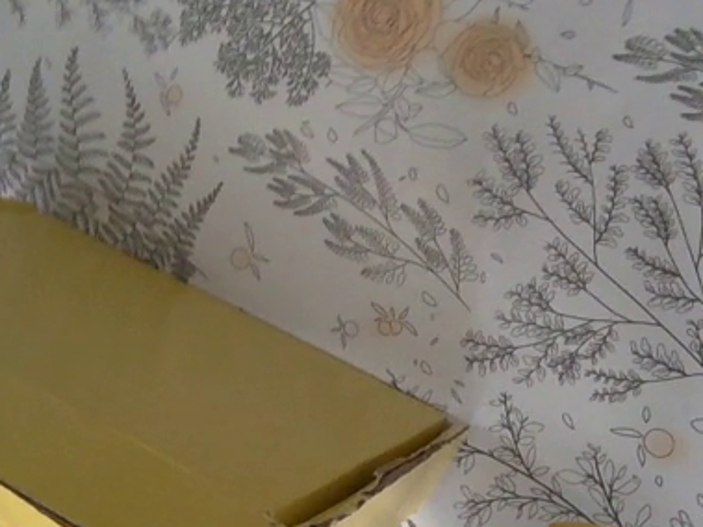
Operator: distance from camera to the spot at (664,290) (inches)? Tell me briefly.
Robot: That's 8.9 inches.
Operator: Is the spot at (49,364) more than 9 inches from where the picture was taken? Return a boolean.
Robot: false
Operator: Can you tell me which is farther away, the spot at (694,284) or the spot at (351,188)? Tell me briefly.
Robot: The spot at (351,188), it's more distant.
Operator: Is the spot at (639,77) out past 19 inches from the camera? Return a boolean.
Robot: false
Operator: What's the distance from my viewpoint to the spot at (86,54) (inches)? Tell me briefly.
Robot: The spot at (86,54) sits about 12.2 inches away.
Operator: how far away is the spot at (520,125) from the camera in this shot
(Unit: inches) Tell me briefly.
Robot: 9.7 inches, roughly.
